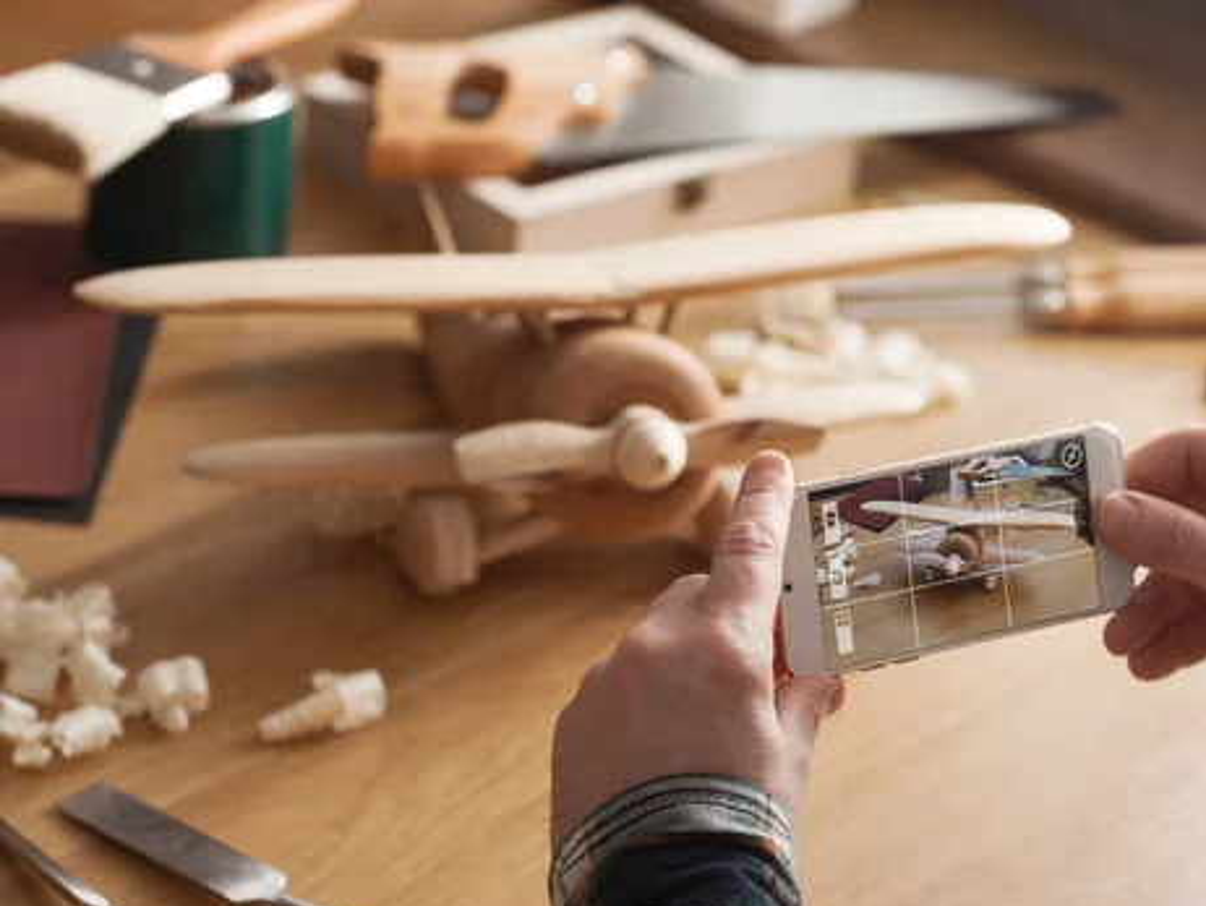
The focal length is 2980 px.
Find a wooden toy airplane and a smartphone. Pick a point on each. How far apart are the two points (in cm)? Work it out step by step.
Wooden toy airplane: pixel (554, 377), depth ~ 129.5 cm
Smartphone: pixel (948, 552), depth ~ 117.6 cm
Offset across the image ~ 18.1 cm
Depth offset = 129.5 - 117.6 = 11.9 cm
Straight-line distance = sqrt(offset across the image**2 + depth offset**2) = sqrt(18.1**2 + 11.9**2) = 21.7 cm
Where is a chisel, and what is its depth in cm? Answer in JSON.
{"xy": [1076, 293], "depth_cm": 153.3}
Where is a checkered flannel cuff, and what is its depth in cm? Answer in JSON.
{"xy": [664, 823], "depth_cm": 105.6}
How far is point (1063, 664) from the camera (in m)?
1.329
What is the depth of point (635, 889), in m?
1.049
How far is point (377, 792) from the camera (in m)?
1.237
